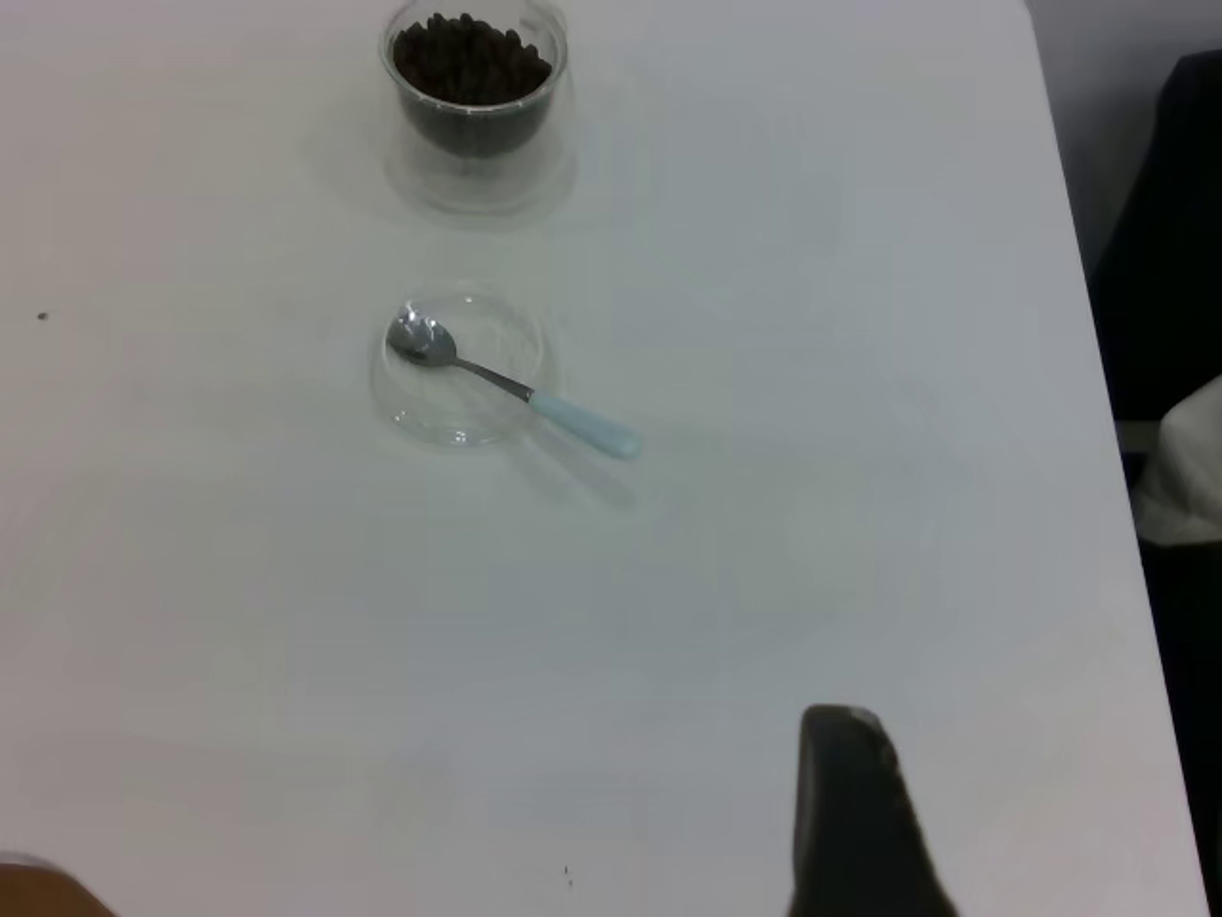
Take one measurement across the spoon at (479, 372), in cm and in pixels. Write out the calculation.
Real size ~ 13.1 cm
Edges: (392, 325), (634, 455)
Apparent size = sqrt((634 - 392)**2 + (455 - 325)**2) = 275 px
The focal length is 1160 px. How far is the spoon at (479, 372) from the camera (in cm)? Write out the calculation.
Distance = focal length * real size / apparent size = 1160 * 13.1 / 275 = 55.3 cm
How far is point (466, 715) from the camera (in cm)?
46.2
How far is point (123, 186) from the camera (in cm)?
58.0
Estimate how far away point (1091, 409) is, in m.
0.56
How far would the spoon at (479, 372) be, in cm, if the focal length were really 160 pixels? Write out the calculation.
Distance = focal length * real size / apparent size = 160 * 13.1 / 275 = 7.6 cm
